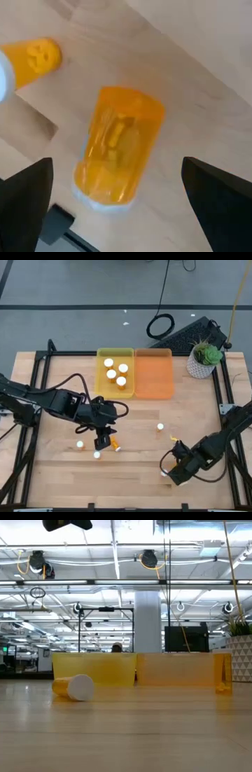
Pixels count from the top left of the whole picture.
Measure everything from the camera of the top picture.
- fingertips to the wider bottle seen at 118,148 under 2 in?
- yes
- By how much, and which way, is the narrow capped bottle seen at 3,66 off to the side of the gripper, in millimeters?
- left: 48 mm
